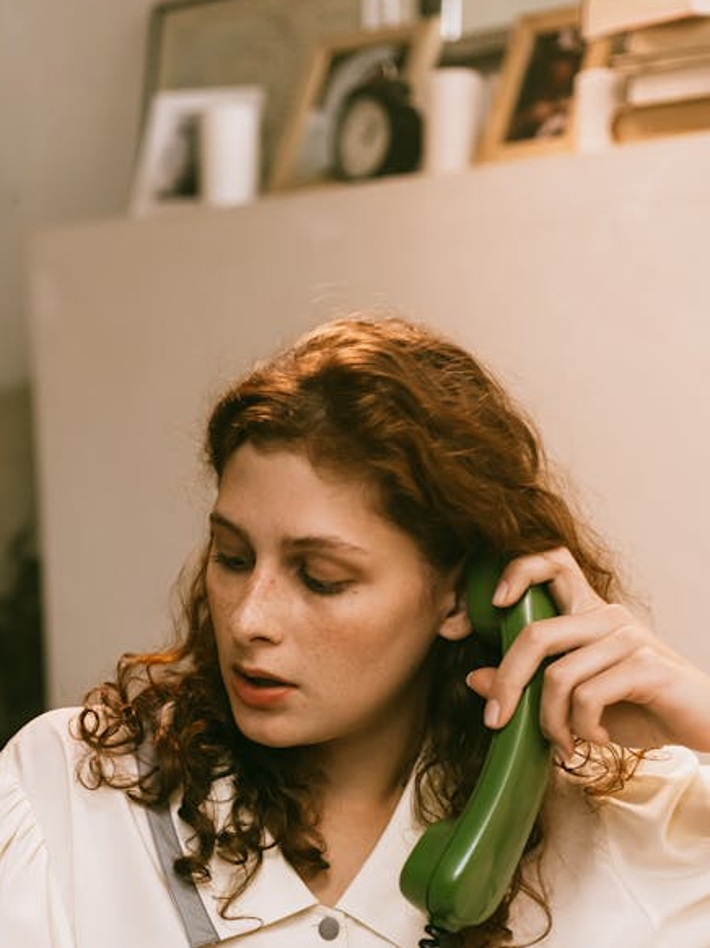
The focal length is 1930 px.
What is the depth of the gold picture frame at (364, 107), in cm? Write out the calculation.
Opposite edges: (362, 29), (362, 182)
Real span: about 20.4 cm
Apparent span = 182 - 29 = 153 px
Distance = focal length * real span / apparent span = 1930 * 20.4 / 153 = 257.3 cm
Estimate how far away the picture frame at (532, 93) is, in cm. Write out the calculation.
Opposite edges: (548, 10), (523, 157)
Real span: about 17.9 cm
Apparent span = sqrt((548 - 523)^2 + (157 - 10)^2) = 149 px
Distance = focal length * real span / apparent span = 1930 * 17.9 / 149 = 231.9 cm
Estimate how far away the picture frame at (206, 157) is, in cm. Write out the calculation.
Opposite edges: (139, 150), (261, 150)
Real span: about 17.8 cm
Apparent span = 261 - 139 = 122 px
Distance = focal length * real span / apparent span = 1930 * 17.8 / 122 = 281.6 cm
